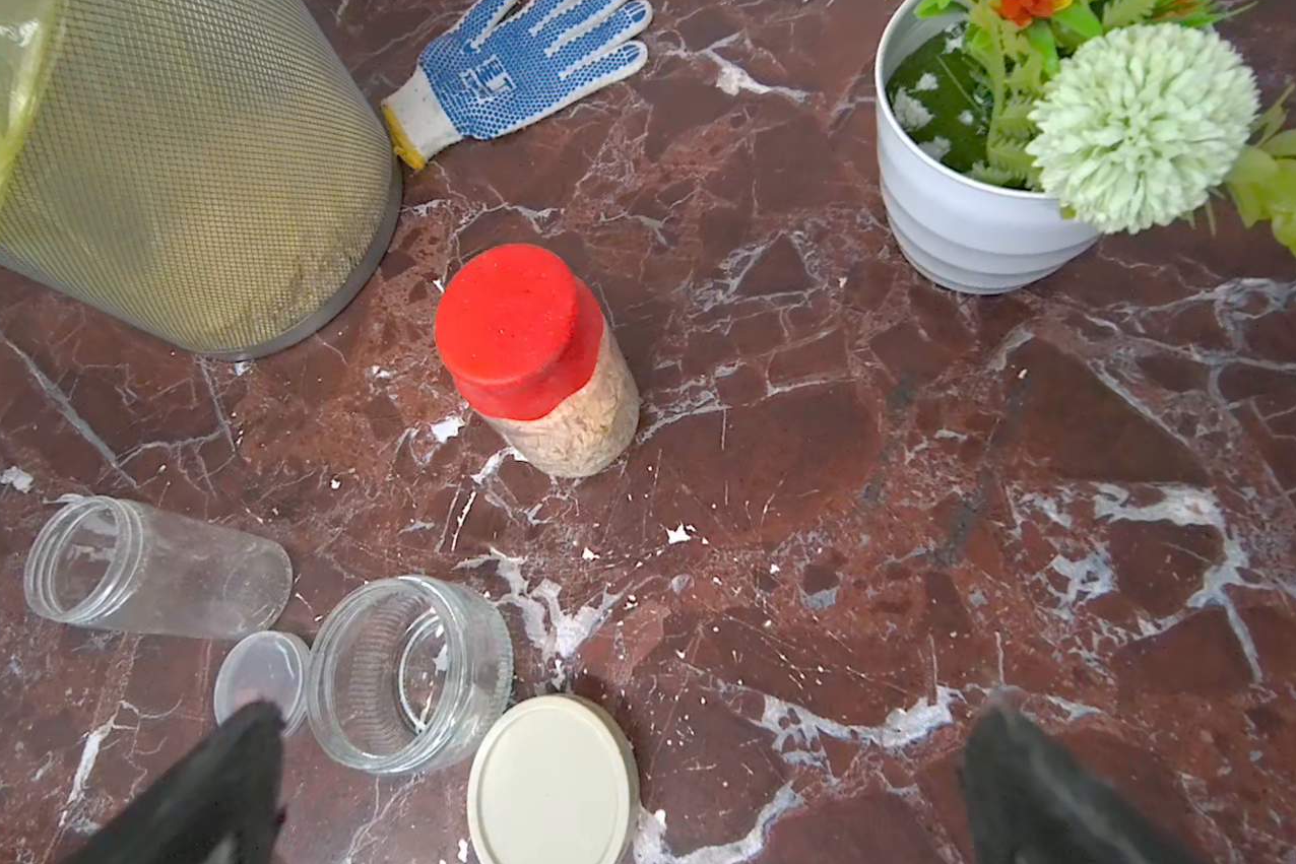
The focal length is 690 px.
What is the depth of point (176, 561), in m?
0.34
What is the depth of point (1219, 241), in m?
0.36
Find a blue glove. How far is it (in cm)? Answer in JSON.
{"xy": [525, 62], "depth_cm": 52.7}
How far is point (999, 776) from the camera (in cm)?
8.7
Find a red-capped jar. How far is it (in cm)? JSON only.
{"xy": [540, 361], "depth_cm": 27.9}
